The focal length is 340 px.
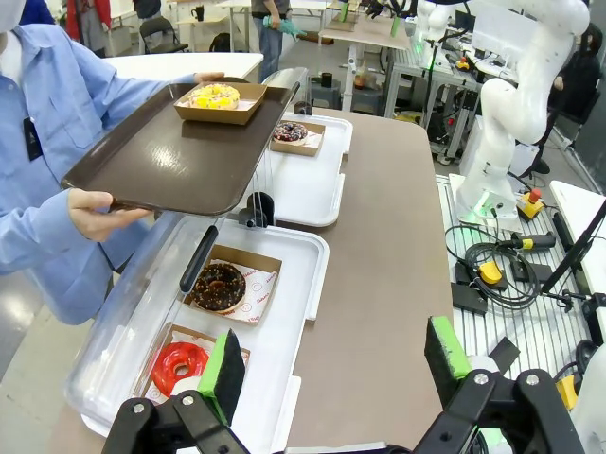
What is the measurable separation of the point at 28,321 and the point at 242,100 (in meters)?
1.668

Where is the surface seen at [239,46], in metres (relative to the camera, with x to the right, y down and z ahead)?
(-0.768, -2.256, 3.726)

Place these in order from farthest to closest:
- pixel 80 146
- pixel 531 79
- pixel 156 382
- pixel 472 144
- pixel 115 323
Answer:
pixel 472 144 > pixel 531 79 > pixel 80 146 > pixel 115 323 > pixel 156 382

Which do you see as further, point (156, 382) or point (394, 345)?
point (394, 345)

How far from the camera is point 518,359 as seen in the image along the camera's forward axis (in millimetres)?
638

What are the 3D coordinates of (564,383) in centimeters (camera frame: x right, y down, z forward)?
(55.0, 31.8, 51.4)

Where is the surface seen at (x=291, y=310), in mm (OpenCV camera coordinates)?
(-18, 130, 554)

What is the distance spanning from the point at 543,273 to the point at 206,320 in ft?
2.876

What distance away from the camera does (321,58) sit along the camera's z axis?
3920 mm

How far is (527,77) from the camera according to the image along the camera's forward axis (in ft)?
2.096

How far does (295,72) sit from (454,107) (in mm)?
2299

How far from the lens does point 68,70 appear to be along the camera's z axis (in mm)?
467

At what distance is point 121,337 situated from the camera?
47.6 cm

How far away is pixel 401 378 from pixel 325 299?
18.6 cm

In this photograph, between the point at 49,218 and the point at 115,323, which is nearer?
the point at 49,218

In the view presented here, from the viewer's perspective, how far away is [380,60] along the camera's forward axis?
3880 millimetres

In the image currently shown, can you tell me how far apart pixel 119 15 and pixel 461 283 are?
468.1cm

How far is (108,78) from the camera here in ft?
1.917

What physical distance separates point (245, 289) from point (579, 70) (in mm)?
2588

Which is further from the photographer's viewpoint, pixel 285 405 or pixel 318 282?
pixel 318 282

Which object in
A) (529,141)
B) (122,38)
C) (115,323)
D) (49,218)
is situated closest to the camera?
(49,218)

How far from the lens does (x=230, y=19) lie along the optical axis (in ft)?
10.605

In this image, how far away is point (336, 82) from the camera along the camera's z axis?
2681mm
